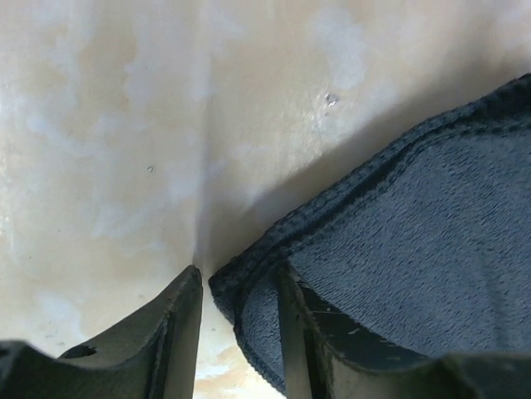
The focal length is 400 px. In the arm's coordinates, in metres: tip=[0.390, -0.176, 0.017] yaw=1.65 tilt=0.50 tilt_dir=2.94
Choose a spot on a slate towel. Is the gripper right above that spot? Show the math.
Slate towel: pixel (448, 245)
Going straight down, the gripper lands at: (238, 274)
Error right in the image ≈ 0.082 m
Error up in the image ≈ 0.008 m
Image right, in the arm's axes = (cos(yaw), sin(yaw)) = (cos(1.65), sin(1.65)) = (-0.079, 0.997)
Image up, in the arm's axes = (-sin(yaw), cos(yaw)) = (-0.997, -0.079)
Move = error right · image right + error up · image up = 0.082 · (-0.079, 0.997) + 0.008 · (-0.997, -0.079) = (-0.014, 0.081) m
New position = tip + move = (0.390, -0.176) + (-0.014, 0.081) = (0.376, -0.095) m
Length of the move = √((-0.014)² + 0.081²) = 0.082 m
Lined up (within 0.02 m)? 0.082 ≥ 0.02, so no
